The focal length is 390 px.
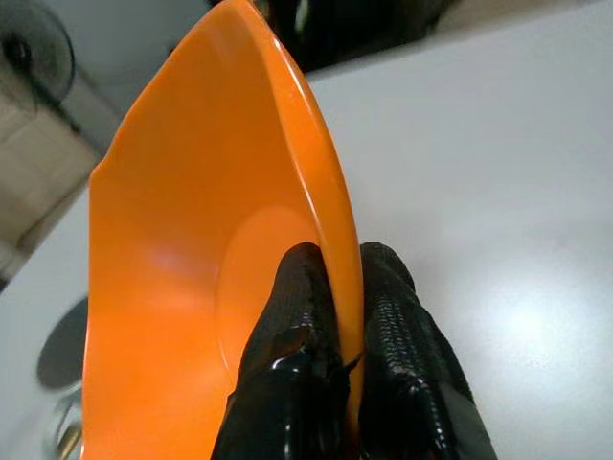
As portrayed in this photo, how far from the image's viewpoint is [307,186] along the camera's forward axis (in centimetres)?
7.0

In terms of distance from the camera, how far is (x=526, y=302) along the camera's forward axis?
0.232m

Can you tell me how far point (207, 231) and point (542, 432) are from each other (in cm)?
18.9

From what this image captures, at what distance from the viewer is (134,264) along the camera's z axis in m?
0.201

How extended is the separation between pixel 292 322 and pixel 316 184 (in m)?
0.025

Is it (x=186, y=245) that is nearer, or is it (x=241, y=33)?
(x=241, y=33)

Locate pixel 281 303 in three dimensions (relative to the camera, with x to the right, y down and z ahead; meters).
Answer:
(-0.004, 0.013, 0.065)

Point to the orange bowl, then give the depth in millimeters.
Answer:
(191, 287), 195 millimeters

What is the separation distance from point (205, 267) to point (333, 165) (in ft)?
0.450

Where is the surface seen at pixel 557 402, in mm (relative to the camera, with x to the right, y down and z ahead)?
(125, 88, 193)

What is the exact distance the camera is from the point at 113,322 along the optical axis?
200 millimetres

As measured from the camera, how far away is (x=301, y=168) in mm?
71

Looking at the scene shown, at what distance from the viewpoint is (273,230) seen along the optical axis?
154 millimetres

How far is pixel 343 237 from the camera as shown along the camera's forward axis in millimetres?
68

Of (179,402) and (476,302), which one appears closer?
(179,402)

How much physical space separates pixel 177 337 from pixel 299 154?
0.153 metres

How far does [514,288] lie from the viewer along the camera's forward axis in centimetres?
24.0

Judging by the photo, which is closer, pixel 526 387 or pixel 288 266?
pixel 288 266
